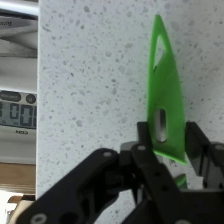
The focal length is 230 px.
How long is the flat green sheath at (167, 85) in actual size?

Somewhere around 91 millimetres.

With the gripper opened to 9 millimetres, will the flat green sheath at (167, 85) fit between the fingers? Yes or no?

no

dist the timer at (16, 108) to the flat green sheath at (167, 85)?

Approximately 235 millimetres.

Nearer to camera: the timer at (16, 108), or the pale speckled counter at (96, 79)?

The pale speckled counter, it seems.

